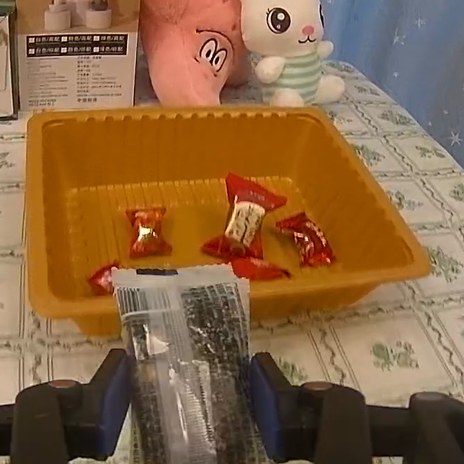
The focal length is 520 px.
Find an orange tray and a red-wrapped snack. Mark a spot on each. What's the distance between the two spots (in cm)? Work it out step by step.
Orange tray: at (92, 163), depth ≈ 44.1 cm
Red-wrapped snack: at (311, 242), depth ≈ 41.5 cm
Gap across the image ≈ 19.6 cm
Depth gap = 44.1 − 41.5 = 2.6 cm
Distance = √(gap across the image² + depth gap²) = √(19.6² + 2.6²) = 19.8 cm
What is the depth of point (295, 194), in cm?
48.4
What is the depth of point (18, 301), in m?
0.356
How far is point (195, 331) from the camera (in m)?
0.151
